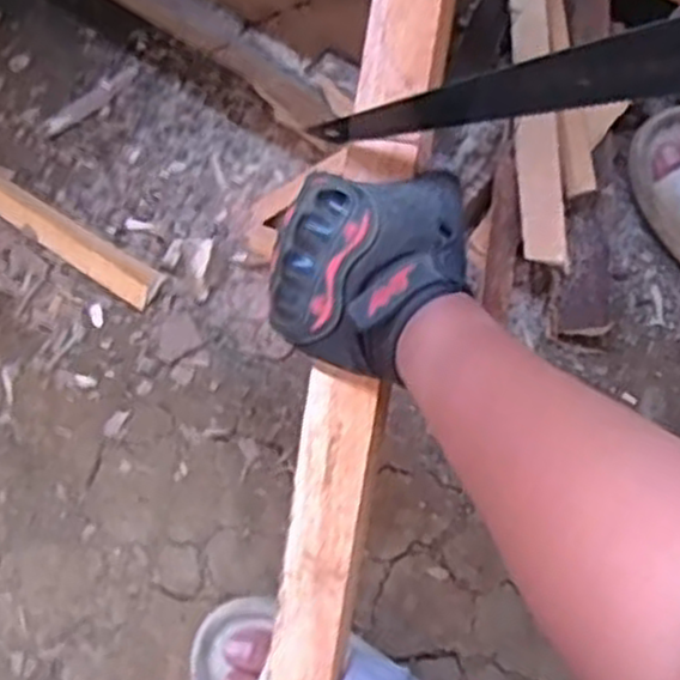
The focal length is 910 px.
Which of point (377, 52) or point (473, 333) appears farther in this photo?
point (377, 52)

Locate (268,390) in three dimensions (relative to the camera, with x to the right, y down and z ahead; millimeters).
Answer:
(-59, 44, 778)

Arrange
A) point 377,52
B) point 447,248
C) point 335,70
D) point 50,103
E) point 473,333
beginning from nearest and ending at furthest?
point 473,333
point 447,248
point 377,52
point 335,70
point 50,103

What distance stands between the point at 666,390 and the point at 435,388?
1.293 feet

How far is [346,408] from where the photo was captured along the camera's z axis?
0.527 m

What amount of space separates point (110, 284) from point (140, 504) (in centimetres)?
18.9

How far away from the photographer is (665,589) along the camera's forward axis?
284 millimetres

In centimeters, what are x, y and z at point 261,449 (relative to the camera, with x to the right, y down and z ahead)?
(-6.4, 9.2, 76.5)

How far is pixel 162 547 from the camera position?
0.756m

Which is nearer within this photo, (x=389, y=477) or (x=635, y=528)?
(x=635, y=528)

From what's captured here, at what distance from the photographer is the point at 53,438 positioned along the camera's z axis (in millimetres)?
788

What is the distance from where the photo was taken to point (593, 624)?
0.291 meters

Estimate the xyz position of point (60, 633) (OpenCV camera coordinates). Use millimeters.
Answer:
(-223, 237, 750)

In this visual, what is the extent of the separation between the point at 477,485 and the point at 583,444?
5.6 centimetres

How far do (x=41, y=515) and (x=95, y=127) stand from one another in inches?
13.53

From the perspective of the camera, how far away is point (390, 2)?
0.544 meters

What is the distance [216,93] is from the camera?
85.6 centimetres

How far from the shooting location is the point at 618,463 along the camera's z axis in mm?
330

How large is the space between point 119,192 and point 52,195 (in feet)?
0.187

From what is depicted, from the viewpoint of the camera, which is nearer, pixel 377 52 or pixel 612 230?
pixel 377 52

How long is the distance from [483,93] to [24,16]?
0.591m

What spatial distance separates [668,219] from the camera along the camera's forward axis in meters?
0.735

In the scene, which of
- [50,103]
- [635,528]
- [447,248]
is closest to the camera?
[635,528]
